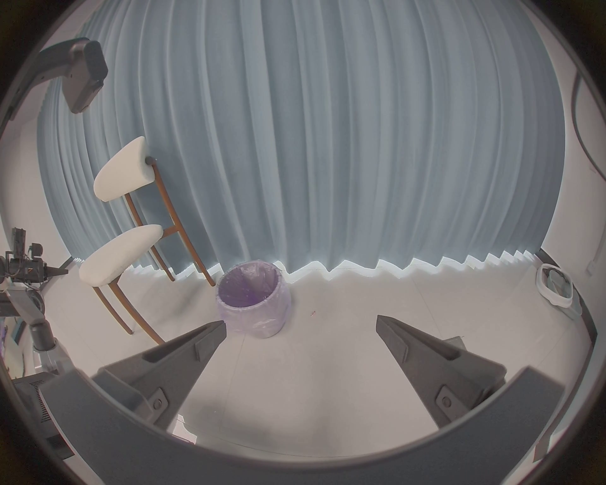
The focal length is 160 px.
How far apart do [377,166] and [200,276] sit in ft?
3.52

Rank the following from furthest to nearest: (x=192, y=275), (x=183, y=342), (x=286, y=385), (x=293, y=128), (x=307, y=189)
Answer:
(x=192, y=275) > (x=307, y=189) > (x=293, y=128) > (x=286, y=385) > (x=183, y=342)

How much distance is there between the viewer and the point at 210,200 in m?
0.70

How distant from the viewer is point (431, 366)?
0.05 m

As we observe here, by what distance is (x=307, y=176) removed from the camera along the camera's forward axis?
2.150ft

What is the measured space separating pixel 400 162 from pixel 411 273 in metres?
0.61

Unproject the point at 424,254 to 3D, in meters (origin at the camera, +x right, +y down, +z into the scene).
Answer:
(0.668, 0.062, 0.769)

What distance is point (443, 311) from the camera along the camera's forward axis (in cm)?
58.5

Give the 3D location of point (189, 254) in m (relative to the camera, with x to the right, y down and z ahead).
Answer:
(-0.674, 0.065, 0.847)

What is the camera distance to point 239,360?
0.49 meters

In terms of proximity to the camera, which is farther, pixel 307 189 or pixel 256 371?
pixel 307 189

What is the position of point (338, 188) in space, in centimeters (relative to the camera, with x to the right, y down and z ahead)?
(14.4, -22.3, 64.1)

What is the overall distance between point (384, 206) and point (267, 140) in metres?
0.53

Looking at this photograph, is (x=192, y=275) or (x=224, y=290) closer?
(x=224, y=290)

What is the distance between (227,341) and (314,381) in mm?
362

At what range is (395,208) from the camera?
65.8cm

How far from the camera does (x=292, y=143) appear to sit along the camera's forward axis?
0.57 metres

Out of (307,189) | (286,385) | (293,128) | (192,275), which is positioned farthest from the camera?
(192,275)

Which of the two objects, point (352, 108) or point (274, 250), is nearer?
point (352, 108)

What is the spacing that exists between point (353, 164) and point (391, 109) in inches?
10.31

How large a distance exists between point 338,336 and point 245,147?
836 mm

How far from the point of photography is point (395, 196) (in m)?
0.63

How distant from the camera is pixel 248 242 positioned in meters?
0.80
